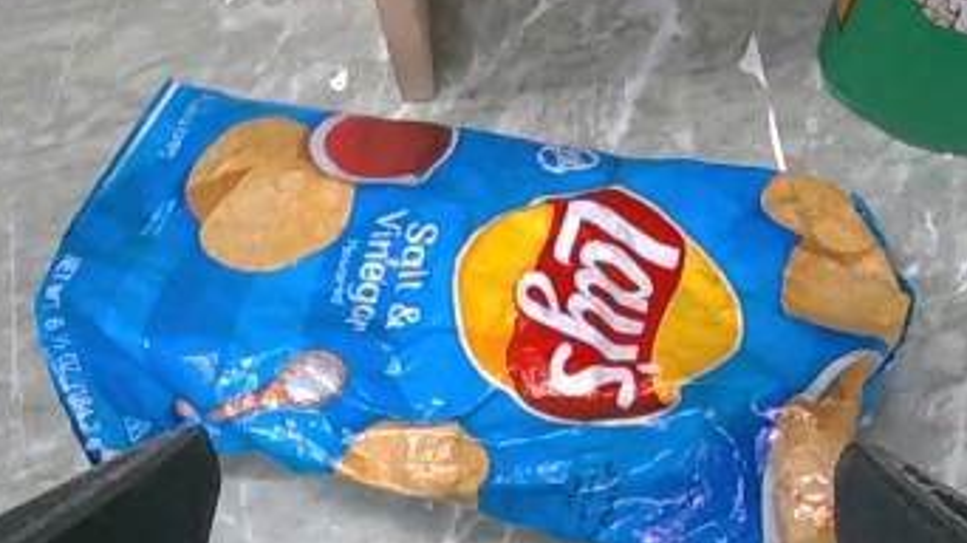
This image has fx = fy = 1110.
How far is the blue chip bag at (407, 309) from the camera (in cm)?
37.8
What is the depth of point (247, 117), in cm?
44.3
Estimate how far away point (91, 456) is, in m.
0.373
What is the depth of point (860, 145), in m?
0.458
